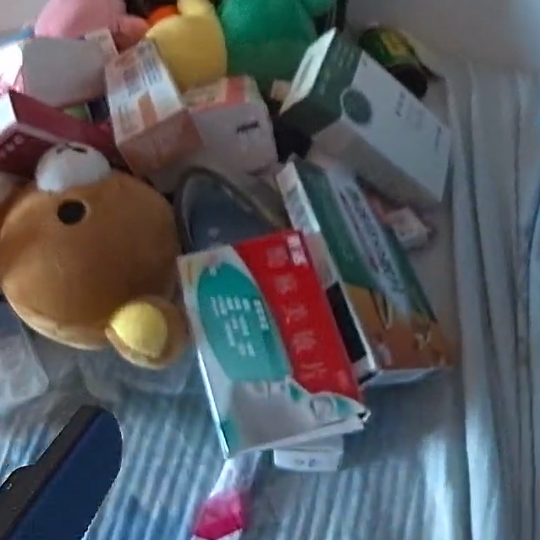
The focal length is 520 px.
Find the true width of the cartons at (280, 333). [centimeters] 7.2 cm.
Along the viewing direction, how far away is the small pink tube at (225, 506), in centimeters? 25.8 cm.
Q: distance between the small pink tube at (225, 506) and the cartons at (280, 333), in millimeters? 104 mm.
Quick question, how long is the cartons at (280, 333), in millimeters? 107 mm.
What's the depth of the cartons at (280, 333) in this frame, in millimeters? 260 mm.
